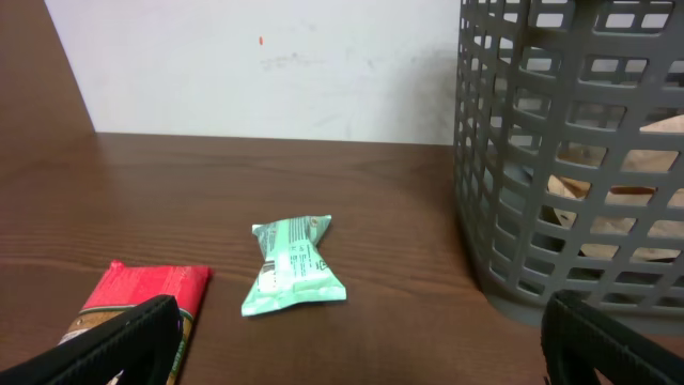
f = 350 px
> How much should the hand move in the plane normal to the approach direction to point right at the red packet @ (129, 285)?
185 millimeters left and 131 millimeters down
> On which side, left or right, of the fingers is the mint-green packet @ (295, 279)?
left
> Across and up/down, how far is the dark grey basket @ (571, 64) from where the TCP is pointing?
115 millimeters right and 54 millimeters up
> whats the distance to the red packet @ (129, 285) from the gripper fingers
278 millimeters
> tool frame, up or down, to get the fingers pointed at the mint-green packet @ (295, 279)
down
